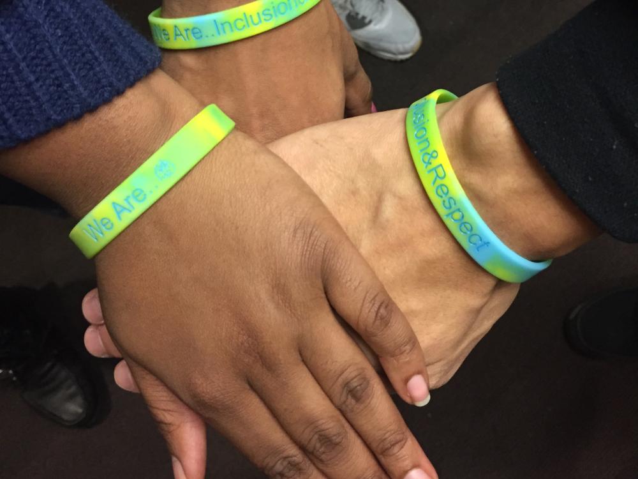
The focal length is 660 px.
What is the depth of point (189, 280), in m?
0.20
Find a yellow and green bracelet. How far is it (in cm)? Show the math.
Position in the image: (457, 198)
Opposite edges: (408, 110), (509, 281)
Size in the image = sqrt((509 - 408)^2 + (281 - 110)^2) = 199 px
Real size ≈ 6.3 cm
Depth = focal length * real size / size in the image = 660 * 6.3 / 199 = 20.9 cm
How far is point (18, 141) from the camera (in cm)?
17.8
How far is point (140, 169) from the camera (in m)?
0.19
